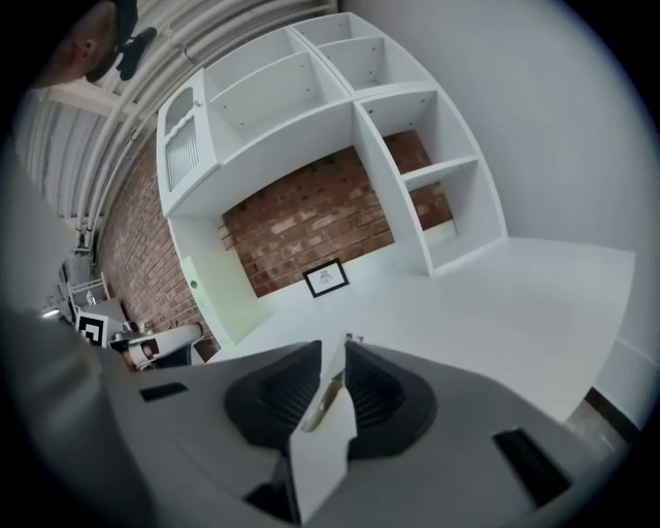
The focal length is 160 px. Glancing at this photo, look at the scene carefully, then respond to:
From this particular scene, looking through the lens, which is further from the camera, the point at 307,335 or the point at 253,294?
the point at 253,294

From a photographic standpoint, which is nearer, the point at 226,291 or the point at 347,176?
the point at 226,291

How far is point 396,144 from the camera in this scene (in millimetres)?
581

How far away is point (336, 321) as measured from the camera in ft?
1.191

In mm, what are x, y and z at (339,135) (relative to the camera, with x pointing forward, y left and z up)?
(445, -22, 443)

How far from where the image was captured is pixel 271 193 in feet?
2.151

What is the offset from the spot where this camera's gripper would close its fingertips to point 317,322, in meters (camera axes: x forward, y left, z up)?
(0.292, 0.036, -0.101)

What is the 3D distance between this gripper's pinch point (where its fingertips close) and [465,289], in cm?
30.1

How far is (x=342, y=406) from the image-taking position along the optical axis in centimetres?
14.6

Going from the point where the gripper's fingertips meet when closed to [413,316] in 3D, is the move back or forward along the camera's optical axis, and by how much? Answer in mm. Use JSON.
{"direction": "forward", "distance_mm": 153}

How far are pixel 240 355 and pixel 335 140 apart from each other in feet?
2.463

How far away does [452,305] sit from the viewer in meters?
0.230

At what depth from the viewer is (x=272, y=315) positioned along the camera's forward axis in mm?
606

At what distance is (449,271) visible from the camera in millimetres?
340

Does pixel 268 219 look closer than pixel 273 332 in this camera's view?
No

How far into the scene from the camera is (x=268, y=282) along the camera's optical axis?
730 millimetres

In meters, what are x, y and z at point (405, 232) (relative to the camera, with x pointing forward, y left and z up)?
(0.423, -0.211, 0.093)

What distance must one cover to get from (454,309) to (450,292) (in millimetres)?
60

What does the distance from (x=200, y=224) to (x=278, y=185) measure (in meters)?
0.387

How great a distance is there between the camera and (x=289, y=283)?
2.372 feet

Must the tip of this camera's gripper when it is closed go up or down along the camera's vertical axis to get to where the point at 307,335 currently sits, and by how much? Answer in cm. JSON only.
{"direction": "down", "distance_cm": 11.7}

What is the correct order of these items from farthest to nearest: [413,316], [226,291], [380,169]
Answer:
[226,291] → [380,169] → [413,316]

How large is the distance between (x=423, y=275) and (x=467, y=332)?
0.797 feet

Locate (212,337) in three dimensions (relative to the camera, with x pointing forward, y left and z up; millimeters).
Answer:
(829, 803, -491)

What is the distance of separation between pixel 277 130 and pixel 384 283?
53.3 centimetres

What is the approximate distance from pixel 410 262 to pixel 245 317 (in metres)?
0.630

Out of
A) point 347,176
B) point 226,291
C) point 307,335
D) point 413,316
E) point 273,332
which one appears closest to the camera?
point 413,316
